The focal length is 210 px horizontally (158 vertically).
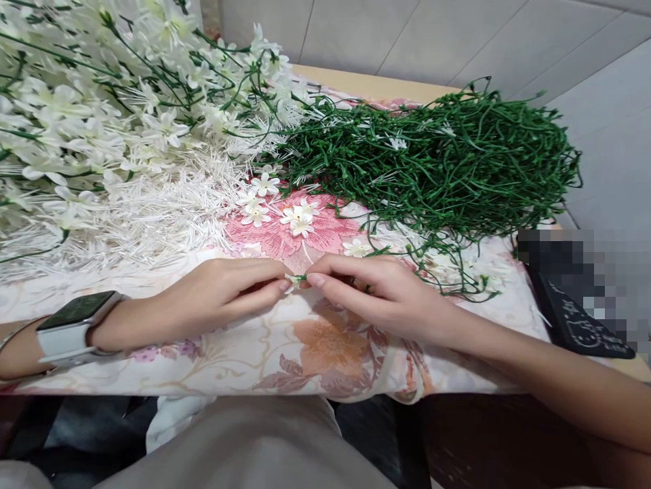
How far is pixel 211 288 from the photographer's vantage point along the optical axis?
0.12 m

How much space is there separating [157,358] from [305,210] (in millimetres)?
221

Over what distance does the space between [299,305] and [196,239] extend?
128mm

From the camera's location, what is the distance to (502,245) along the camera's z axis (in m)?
0.32

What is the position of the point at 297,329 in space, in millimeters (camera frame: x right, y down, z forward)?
(-26, 99, 189)

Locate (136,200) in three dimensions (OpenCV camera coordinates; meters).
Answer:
(-0.155, -0.049, 0.143)

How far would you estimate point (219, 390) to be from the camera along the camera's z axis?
150 millimetres

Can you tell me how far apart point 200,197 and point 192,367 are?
0.628 feet

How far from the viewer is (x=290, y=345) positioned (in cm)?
18.0

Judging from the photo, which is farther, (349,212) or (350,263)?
(349,212)

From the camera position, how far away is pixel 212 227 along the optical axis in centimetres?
19.1

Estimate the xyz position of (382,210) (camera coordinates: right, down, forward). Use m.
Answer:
(0.060, -0.051, 0.267)

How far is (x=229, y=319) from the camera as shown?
0.13 meters

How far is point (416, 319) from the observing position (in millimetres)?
150

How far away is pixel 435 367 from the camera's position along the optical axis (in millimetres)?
221

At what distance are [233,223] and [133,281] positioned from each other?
0.12 m

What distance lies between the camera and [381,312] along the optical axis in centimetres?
14.6

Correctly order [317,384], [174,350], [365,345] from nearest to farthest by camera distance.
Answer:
[174,350] → [317,384] → [365,345]

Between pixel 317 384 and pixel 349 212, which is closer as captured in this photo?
pixel 317 384

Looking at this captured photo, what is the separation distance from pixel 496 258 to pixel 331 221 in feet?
0.66

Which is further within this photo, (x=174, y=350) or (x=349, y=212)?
(x=349, y=212)

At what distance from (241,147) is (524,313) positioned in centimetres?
37.4

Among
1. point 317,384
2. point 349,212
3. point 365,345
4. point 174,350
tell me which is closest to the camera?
point 174,350
